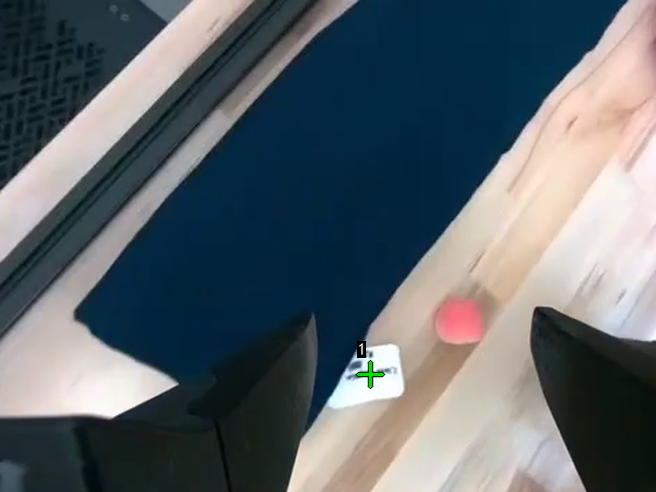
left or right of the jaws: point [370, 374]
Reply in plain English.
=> Going by the photo, left.
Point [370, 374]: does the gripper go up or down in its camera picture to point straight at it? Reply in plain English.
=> Move down in the image.
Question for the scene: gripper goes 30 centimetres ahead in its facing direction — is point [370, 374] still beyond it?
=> nope
